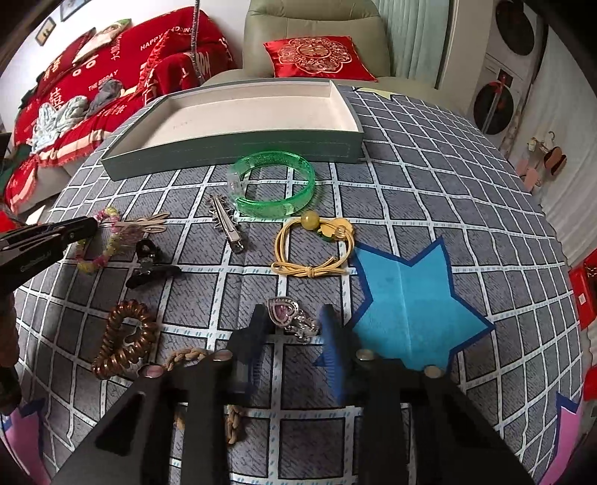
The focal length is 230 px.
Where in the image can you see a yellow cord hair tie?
(317, 243)

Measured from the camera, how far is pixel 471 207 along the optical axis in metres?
0.18

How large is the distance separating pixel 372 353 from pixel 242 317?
0.08 meters

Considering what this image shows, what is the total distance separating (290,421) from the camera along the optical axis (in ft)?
0.32

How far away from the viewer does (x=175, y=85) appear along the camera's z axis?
63.1 centimetres

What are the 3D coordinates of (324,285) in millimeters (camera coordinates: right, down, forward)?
(19, 19, 139)

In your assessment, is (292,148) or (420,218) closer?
(420,218)

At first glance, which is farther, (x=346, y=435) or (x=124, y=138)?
(x=124, y=138)

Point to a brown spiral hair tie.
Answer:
[123, 340]

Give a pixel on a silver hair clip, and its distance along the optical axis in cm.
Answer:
[226, 220], 15.7 cm

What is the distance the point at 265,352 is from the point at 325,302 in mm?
45

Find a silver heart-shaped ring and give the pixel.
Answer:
[291,317]

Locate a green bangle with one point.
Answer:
[276,183]

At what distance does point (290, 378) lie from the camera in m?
0.11

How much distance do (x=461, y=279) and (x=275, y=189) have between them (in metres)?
0.17

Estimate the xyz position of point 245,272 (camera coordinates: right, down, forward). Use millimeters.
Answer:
(-29, 11, 143)

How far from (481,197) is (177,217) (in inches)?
12.34

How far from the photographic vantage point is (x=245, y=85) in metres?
0.29

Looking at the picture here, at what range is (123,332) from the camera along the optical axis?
11.8 centimetres

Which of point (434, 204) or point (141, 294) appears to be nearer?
point (141, 294)

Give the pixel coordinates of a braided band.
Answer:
(187, 354)

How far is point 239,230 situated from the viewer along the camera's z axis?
162 mm

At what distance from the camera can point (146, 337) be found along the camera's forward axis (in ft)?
0.36
